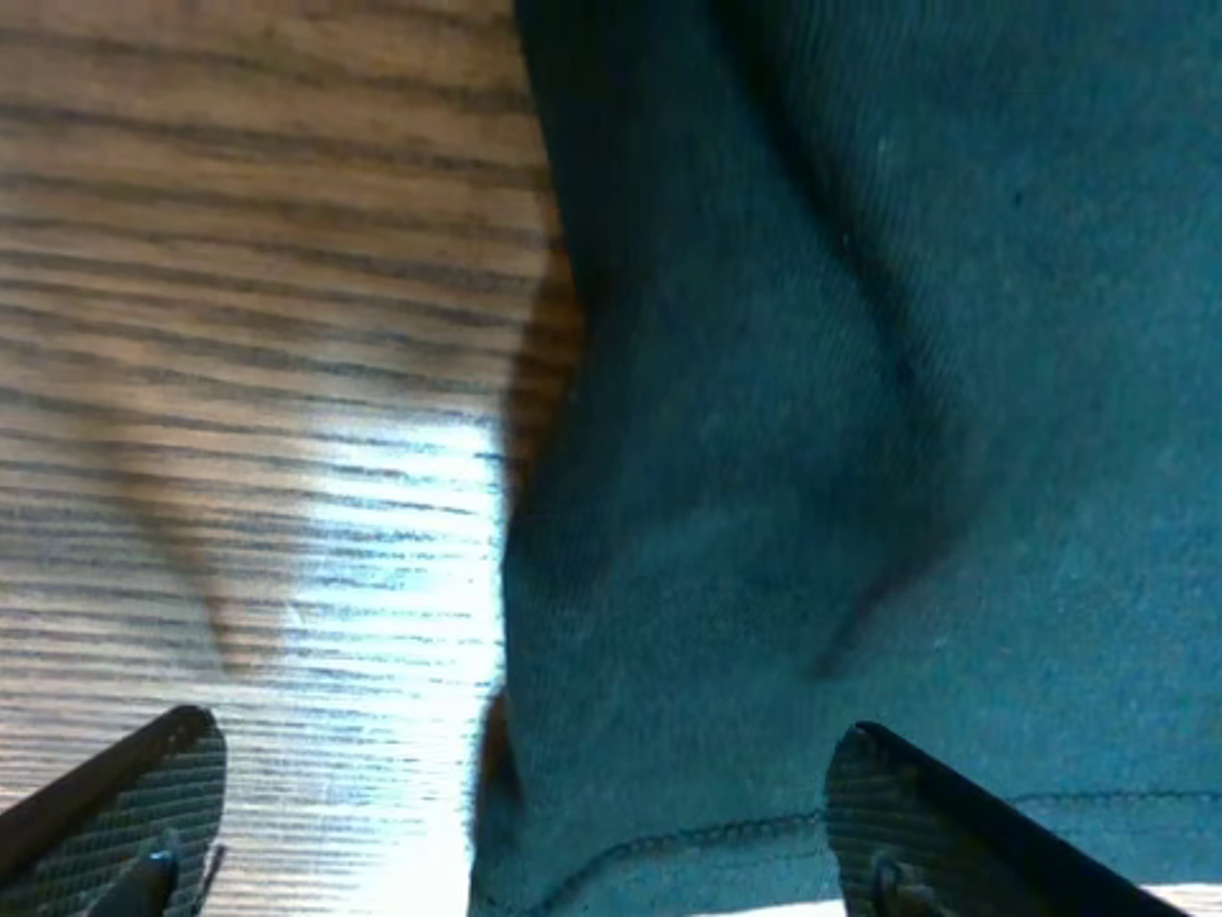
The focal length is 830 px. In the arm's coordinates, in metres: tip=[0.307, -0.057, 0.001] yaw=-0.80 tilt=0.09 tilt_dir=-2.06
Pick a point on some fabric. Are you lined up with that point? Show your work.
Fabric: pixel (861, 383)
Where the gripper would land: (523, 697)
Gap right in the picture ≈ 0.034 m
Gap up in the picture ≈ 0.042 m
Picture right, in the arm's axes = (cos(yaw), sin(yaw)) = (cos(-0.80), sin(-0.80)) = (0.697, -0.717)
Picture up, in the arm's axes = (-sin(yaw), cos(yaw)) = (0.717, 0.697)
Move = gap right × picture right + gap up × picture up = 0.034 × (0.697, -0.717) + 0.042 × (0.717, 0.697) = (0.054, 0.005) m
Goal = tip + move = (0.307, -0.057) + (0.054, 0.005) = (0.361, -0.052) m
Distance to move = √(0.054² + 0.005²) = 0.054 m
Lined up (within 0.02 m)? 0.054 ≥ 0.02, so no
